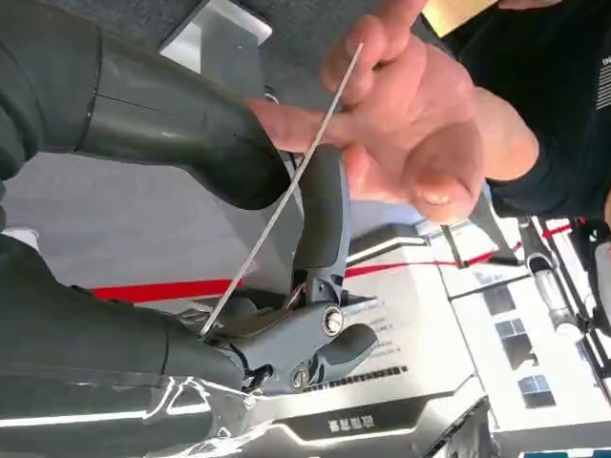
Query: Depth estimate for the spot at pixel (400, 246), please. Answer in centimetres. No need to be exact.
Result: 520 centimetres.
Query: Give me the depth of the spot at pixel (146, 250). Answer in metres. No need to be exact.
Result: 3.37 metres.
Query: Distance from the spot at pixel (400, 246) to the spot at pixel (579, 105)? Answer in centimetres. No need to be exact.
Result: 460 centimetres.
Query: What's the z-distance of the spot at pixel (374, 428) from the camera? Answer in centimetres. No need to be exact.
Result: 483 centimetres.
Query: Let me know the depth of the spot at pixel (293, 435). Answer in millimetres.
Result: 5400 millimetres.
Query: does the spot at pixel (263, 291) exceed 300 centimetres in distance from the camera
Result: No.
